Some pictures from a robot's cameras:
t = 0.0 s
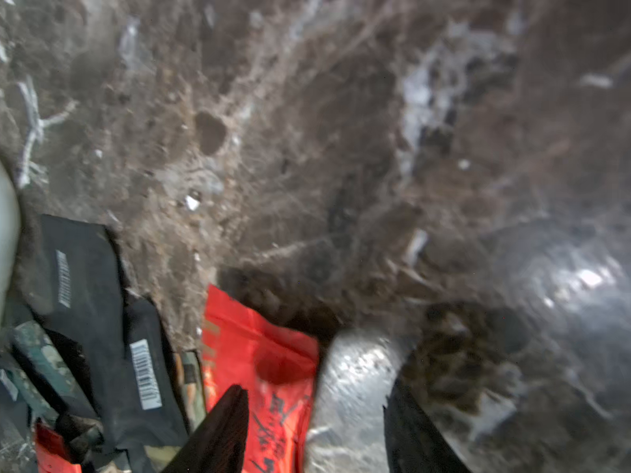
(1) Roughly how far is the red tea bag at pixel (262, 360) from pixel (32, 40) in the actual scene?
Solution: 7.9 inches
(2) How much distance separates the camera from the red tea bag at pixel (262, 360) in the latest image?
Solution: 4.0 inches
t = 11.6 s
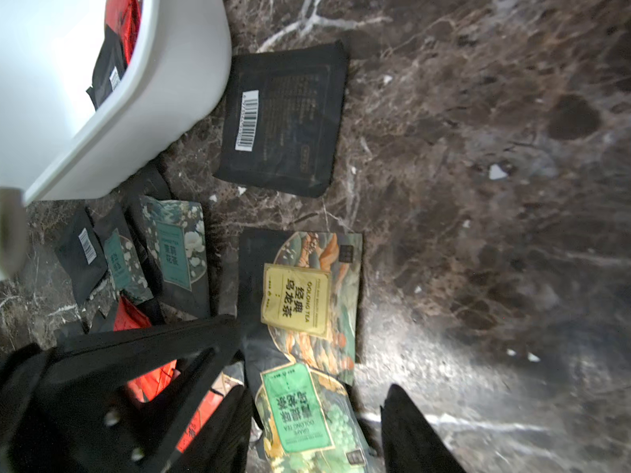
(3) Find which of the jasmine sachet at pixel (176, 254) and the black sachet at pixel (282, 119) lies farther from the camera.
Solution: the jasmine sachet
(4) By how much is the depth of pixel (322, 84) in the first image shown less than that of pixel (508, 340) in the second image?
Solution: 1.5 inches
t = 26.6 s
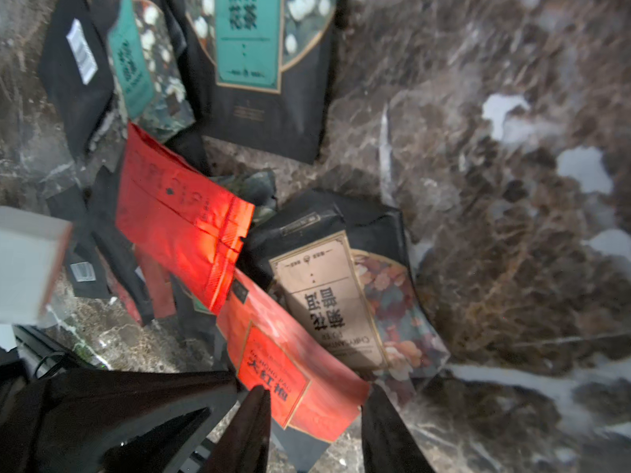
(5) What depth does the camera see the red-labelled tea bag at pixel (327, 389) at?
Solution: 4.0 inches
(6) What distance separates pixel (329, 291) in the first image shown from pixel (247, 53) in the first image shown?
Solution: 3.3 inches
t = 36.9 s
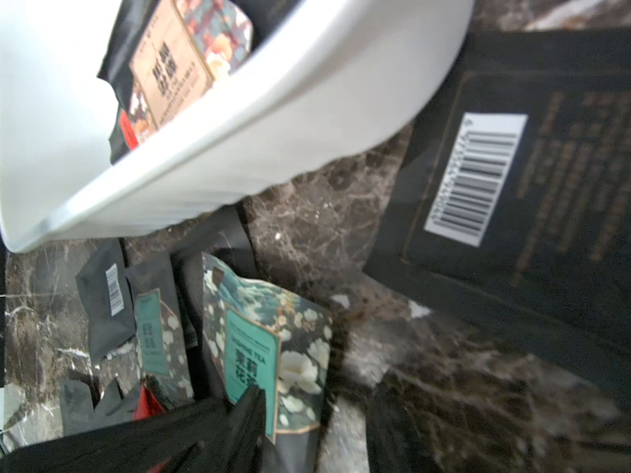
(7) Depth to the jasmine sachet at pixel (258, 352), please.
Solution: 4.3 inches
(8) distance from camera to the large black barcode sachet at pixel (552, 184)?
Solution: 2.8 inches
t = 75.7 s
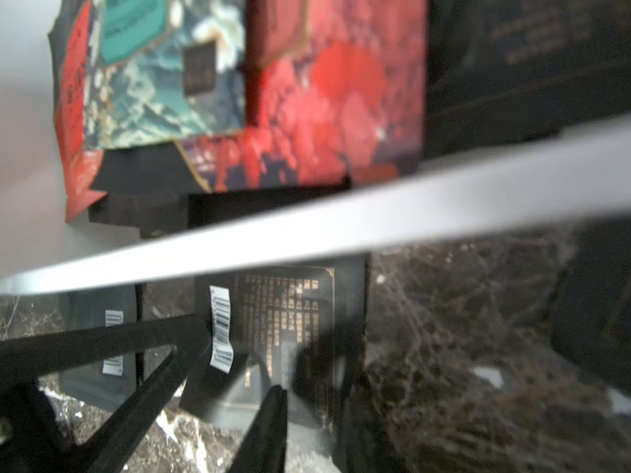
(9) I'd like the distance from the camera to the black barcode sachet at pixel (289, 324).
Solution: 4.2 inches
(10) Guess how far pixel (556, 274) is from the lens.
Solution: 2.9 inches
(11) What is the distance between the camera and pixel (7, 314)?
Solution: 9.8 inches
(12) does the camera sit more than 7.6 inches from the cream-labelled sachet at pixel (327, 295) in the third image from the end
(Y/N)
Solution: N
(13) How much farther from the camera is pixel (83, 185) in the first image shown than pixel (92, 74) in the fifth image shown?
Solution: 2.8 inches
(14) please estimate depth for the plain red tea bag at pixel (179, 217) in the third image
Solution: 4.7 inches
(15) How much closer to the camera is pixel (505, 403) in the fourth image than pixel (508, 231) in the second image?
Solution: 1.7 inches
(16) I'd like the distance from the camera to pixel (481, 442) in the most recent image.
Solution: 3.2 inches
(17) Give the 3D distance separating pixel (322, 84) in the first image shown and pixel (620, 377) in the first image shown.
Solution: 4.3 inches
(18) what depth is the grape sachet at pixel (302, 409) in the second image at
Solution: 6.7 inches
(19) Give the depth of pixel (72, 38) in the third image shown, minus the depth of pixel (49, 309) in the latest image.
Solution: -1.3 inches
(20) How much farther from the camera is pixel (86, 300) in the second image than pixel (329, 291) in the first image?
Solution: 7.8 inches
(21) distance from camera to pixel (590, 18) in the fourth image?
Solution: 2.7 inches
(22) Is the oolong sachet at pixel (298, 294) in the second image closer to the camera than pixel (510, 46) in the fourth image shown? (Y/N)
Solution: N
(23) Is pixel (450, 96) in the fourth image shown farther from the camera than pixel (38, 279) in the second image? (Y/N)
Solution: N
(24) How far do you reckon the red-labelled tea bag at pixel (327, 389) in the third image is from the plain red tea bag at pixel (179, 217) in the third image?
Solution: 3.7 inches
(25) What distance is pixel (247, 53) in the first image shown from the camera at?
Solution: 3.7 inches
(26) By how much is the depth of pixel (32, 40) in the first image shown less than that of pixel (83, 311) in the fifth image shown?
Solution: 1.4 inches
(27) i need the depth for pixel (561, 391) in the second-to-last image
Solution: 2.7 inches
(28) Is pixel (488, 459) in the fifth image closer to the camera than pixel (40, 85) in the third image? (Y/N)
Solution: Y
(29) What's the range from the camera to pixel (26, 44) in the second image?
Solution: 9.4 inches
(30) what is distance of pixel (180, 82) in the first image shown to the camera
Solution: 4.3 inches
